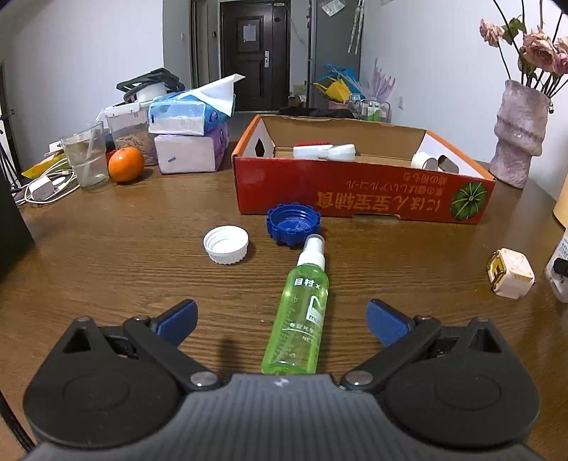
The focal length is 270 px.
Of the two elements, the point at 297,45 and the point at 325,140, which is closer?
the point at 325,140

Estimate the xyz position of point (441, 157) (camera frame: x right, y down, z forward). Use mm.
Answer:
(276, -138, 389)

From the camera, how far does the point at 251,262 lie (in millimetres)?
243

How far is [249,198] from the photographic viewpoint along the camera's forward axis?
0.952 ft

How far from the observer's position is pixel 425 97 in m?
1.246

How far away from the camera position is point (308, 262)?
0.206 metres

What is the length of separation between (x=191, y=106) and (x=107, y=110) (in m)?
0.189

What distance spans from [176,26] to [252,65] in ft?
6.581

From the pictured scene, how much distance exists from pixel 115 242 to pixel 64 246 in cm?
8.7

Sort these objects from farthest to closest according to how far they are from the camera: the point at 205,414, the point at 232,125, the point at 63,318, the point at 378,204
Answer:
the point at 232,125 → the point at 378,204 → the point at 63,318 → the point at 205,414

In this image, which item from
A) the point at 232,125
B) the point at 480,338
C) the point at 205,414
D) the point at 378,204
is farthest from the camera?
the point at 232,125

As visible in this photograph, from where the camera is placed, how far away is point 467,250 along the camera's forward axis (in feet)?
0.841

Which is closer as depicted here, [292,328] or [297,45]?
[292,328]

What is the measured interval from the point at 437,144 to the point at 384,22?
82.52 inches

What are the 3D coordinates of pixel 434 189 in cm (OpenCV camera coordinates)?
(17.7, -5.5, 27.1)

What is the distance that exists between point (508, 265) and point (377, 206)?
0.165m

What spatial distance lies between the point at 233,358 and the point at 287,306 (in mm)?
53

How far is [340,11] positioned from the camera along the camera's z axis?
2024 mm

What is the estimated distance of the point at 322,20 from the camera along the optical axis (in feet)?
6.909

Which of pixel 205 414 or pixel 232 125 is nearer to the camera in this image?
pixel 205 414

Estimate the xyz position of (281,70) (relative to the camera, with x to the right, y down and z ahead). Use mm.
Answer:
(-24, -2839, 3905)

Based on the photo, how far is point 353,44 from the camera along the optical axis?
226.8cm

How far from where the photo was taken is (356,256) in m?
0.250
